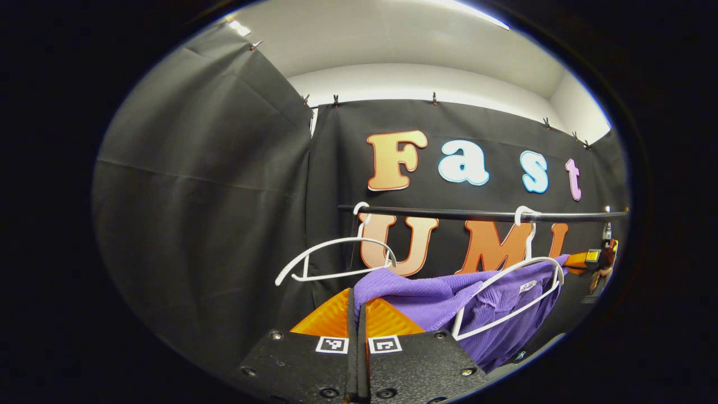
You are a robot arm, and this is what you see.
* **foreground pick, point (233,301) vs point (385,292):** point (385,292)
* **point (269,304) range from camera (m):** 0.538
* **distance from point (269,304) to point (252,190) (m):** 0.498
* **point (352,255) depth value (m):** 0.779
